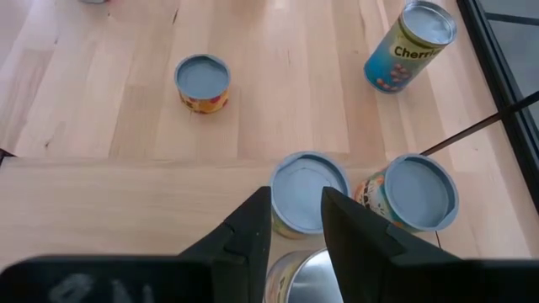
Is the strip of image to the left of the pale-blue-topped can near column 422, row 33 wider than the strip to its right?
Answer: yes
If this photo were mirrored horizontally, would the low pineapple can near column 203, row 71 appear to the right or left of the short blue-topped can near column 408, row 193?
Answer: right
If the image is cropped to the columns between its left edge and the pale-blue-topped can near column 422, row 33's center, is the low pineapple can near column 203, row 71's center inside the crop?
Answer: yes
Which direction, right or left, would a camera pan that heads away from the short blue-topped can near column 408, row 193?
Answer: left
